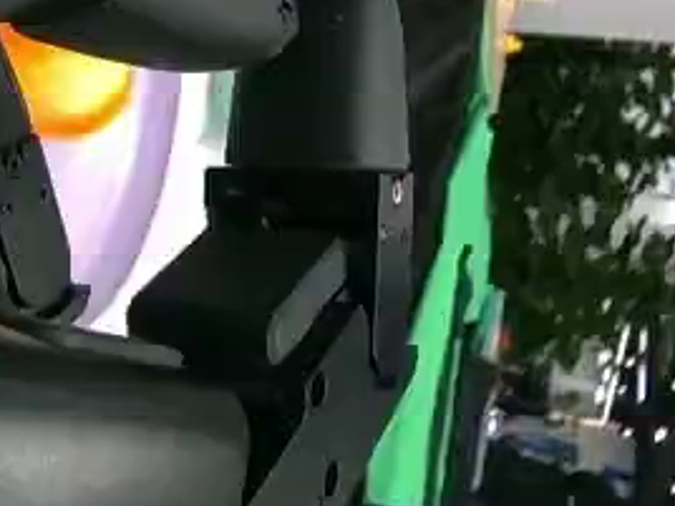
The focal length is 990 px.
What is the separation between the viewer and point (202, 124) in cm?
58.4

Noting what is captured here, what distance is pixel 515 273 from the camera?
452.1 centimetres

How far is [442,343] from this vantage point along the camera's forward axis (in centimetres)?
116.1

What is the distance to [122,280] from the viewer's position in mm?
424

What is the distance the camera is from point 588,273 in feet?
14.506

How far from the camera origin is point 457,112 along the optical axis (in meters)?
1.165

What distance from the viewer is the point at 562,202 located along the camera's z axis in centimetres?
425.4

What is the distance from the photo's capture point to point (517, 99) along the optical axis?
399.4 centimetres

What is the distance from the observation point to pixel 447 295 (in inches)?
45.24

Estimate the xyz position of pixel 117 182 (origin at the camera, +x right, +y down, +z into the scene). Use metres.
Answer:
(-0.098, -0.032, 0.434)
